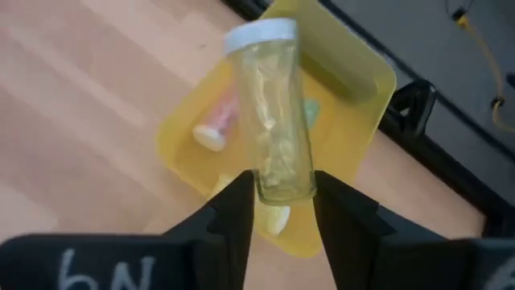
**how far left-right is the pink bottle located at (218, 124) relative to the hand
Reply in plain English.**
Best guess: 1.6 inches to the left.

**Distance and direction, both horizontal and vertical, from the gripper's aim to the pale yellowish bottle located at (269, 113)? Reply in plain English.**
Adjust 0.2 inches to the left and 1.2 inches up.

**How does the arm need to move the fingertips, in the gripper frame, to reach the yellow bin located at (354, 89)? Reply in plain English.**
Head 3.6 inches to the right, 0.6 inches up and 6.9 inches forward.

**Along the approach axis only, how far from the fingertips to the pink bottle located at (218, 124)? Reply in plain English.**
4.2 inches forward.

